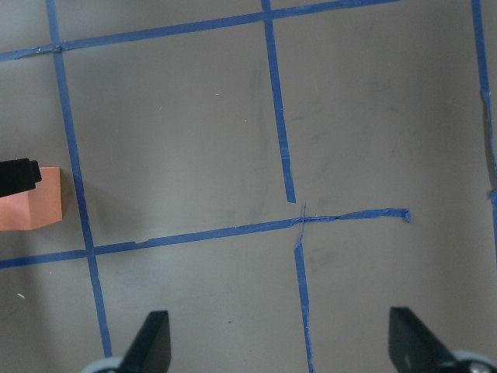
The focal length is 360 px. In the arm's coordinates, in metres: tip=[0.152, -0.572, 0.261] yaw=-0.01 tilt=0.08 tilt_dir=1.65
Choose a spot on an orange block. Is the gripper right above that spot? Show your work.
Orange block: pixel (33, 209)
Where the gripper would land: (264, 231)
Error right in the picture ~ -0.238 m
Error up in the picture ~ 0.036 m
Picture right, in the arm's axes = (cos(yaw), sin(yaw)) = (cos(-0.01), sin(-0.01)) = (1.000, -0.010)
Picture up, in the arm's axes = (-sin(yaw), cos(yaw)) = (0.010, 1.000)
Move = error right * picture right + error up * picture up = -0.238 * (1.000, -0.010) + 0.036 * (0.010, 1.000) = (-0.238, 0.038) m
Goal = tip + move = (0.152, -0.572) + (-0.238, 0.038) = (-0.086, -0.534) m
Length of the move = sqrt((-0.238)**2 + 0.038**2) = 0.241 m
Lined up (within 0.02 m)? 0.241 >= 0.02, so no
